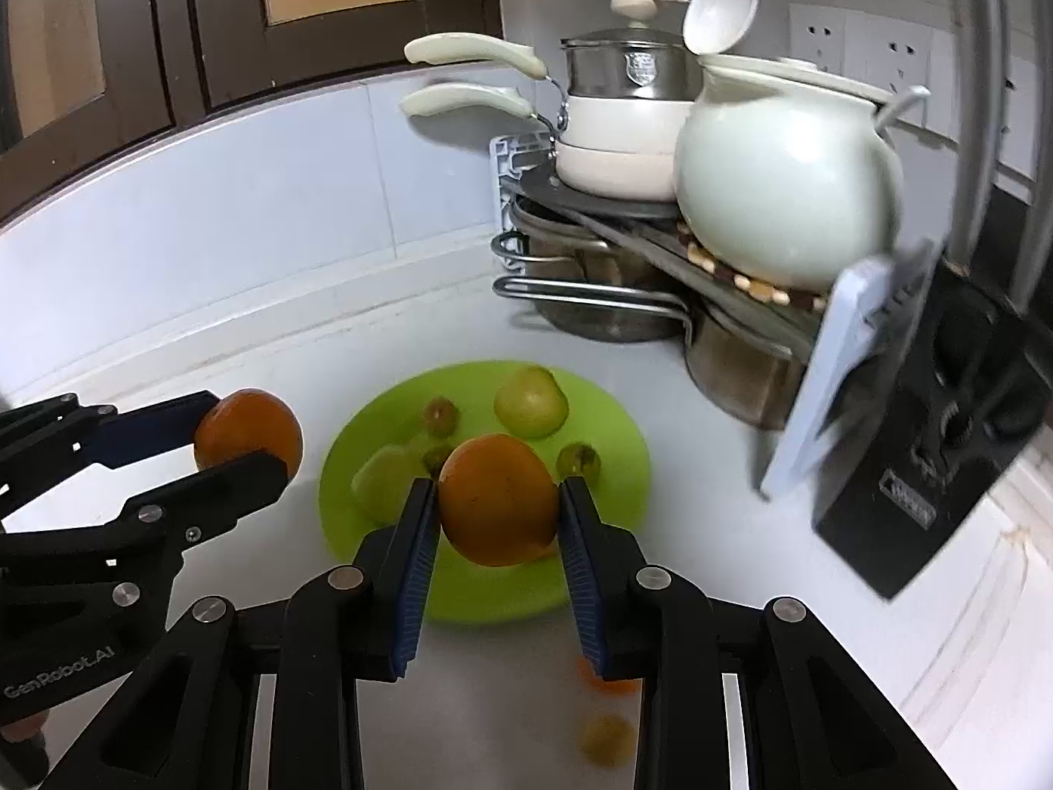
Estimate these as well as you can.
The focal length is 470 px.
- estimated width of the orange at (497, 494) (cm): 3.0
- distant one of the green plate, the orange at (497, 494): green plate
